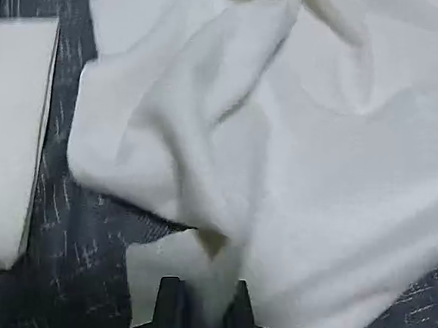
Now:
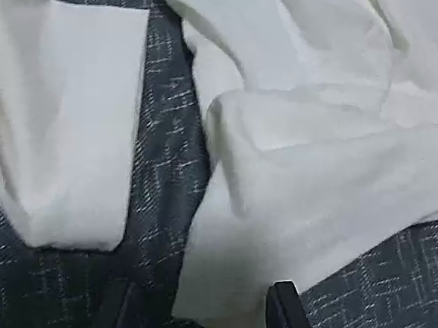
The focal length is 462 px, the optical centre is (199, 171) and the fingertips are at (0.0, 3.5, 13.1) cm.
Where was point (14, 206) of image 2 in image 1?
out of view
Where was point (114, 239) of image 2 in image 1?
[10, 256]
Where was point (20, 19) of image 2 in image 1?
out of view
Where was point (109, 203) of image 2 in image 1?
[7, 219]
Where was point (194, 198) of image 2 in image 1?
[101, 210]
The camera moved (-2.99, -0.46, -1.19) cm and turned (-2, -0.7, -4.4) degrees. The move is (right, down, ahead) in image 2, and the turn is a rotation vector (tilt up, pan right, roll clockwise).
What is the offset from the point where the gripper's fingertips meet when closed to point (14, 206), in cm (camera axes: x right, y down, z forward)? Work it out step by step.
Match in image 1: out of view, so can't triangulate
Depth by eye ≈ 13.7 cm
Right of the camera ≈ -5.8 cm
Down from the camera ≈ 1.1 cm
From the fingertips = (right, down, depth) - fingertips = (-5.8, 1.1, 13.7) - (0.0, 3.5, 13.1) = (-5.8, -2.4, 0.6) cm
Would closing now pinch that exact spot? no
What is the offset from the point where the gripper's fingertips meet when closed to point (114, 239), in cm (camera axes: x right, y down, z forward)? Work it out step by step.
Match in image 1: (10, 256)
Lens distortion: too large to triangulate
Depth by eye ≈ 14.7 cm
Right of the camera = (x - centre x) · depth / focal length = (114 - 199) · 14.7 / 462 = -2.7 cm
Down from the camera = (y - centre y) · depth / focal length = (239 - 171) · 14.7 / 462 = 2.2 cm
From the fingertips = (right, down, depth) - fingertips = (-2.7, 2.2, 14.7) - (0.0, 3.5, 13.1) = (-2.7, -1.3, 1.6) cm
Would closing now pinch that exact spot? no
